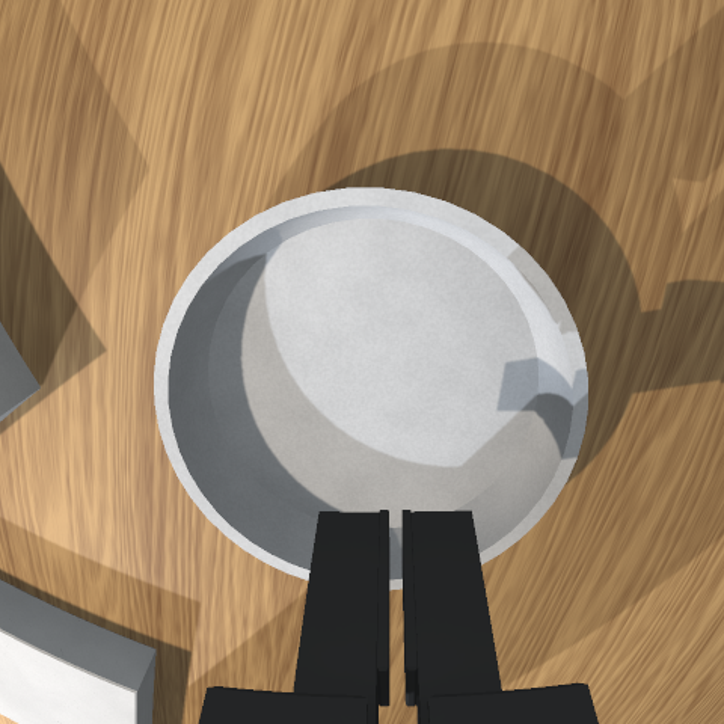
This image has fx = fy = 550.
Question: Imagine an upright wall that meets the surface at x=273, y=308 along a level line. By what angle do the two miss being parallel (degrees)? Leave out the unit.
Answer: 90

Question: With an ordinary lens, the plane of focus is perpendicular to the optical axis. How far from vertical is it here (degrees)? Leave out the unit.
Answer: 71

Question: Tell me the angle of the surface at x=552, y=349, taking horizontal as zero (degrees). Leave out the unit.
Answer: 78

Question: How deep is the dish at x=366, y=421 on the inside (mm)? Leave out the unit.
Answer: 18

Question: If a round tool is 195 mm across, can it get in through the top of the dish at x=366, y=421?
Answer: No.

